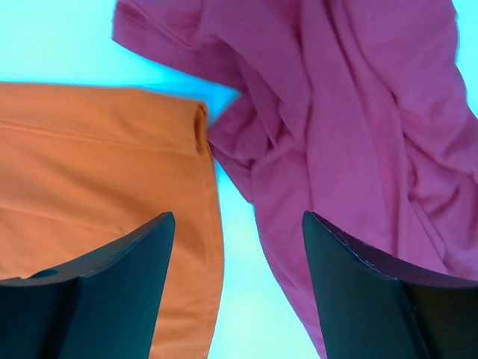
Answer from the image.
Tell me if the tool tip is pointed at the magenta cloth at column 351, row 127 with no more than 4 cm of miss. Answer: Nope.
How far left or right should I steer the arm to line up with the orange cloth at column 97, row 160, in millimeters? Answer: Looks like 125 mm to the left.
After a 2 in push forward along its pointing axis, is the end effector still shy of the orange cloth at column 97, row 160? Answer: Yep.
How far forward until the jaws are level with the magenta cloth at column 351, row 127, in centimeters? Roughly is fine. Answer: 10 cm forward.
